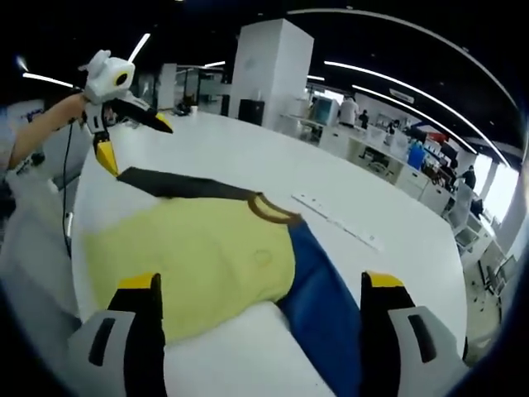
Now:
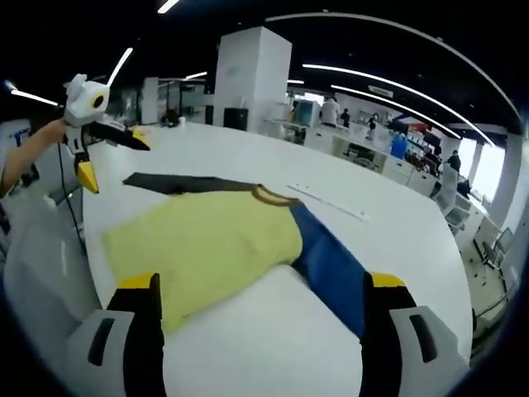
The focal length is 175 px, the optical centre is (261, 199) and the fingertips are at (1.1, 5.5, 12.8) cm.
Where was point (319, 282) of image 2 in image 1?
[304, 328]
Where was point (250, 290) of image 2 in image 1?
[227, 327]
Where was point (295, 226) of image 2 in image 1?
[291, 251]
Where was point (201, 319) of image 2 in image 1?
[176, 349]
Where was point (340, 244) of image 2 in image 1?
[339, 279]
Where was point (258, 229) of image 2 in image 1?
[246, 252]
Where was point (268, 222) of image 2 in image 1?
[260, 243]
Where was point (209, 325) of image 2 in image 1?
[186, 355]
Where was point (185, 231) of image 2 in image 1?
[165, 246]
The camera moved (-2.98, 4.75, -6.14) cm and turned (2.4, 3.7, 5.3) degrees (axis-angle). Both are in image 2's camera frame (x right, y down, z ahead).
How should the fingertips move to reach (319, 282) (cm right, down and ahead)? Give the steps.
Same point in image 1: (304, 328)
Lens distortion: too large to triangulate
Estimated depth ≈ 25.4 cm
Right of the camera ≈ 9.5 cm
Down from the camera ≈ 13.6 cm
Offset = (right, down, depth) − fingertips = (9.5, 13.6, 25.4) − (1.1, 5.5, 12.8) = (8.4, 8.1, 12.6) cm
Would closing now pinch that exact spot? no
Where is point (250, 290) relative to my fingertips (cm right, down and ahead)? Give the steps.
Same point in image 1: (227, 327)
Lens distortion: too large to triangulate
Estimated depth ≈ 23.7 cm
Right of the camera ≈ -1.7 cm
Down from the camera ≈ 13.7 cm
Offset = (right, down, depth) − fingertips = (-1.7, 13.7, 23.7) − (1.1, 5.5, 12.8) = (-2.8, 8.2, 10.9) cm
Would closing now pinch that exact spot? no
